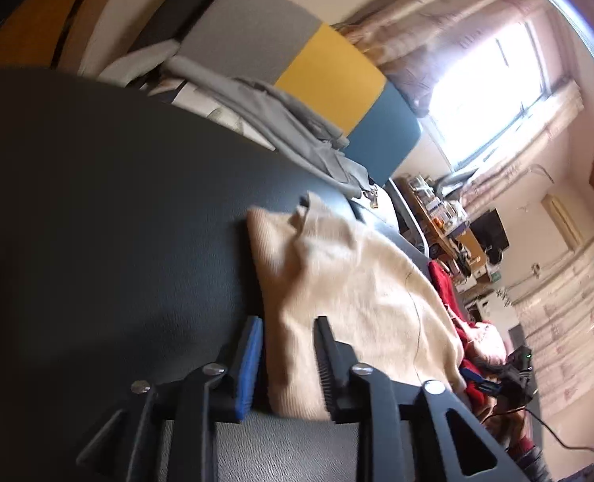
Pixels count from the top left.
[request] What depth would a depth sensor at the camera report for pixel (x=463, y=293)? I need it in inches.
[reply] around 92.7 inches
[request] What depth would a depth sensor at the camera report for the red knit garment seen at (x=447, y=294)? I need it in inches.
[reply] around 27.2 inches
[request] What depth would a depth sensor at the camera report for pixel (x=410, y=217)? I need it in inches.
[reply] around 42.5 inches
